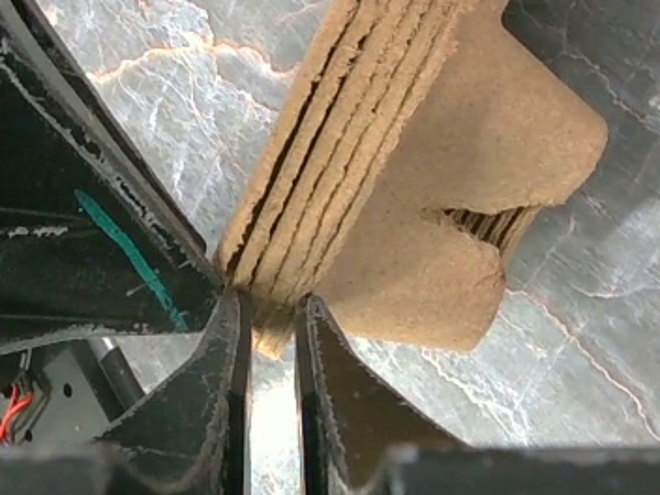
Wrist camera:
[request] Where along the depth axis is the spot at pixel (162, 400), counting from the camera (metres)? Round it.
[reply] 0.09 m.
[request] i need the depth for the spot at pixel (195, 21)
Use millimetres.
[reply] 270 mm.
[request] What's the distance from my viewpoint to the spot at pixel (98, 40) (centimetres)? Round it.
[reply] 30 cm.
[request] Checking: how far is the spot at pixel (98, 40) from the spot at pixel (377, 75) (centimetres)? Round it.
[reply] 21 cm.
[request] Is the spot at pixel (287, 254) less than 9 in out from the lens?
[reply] Yes.
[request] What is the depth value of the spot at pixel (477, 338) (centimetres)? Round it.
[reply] 17 cm.
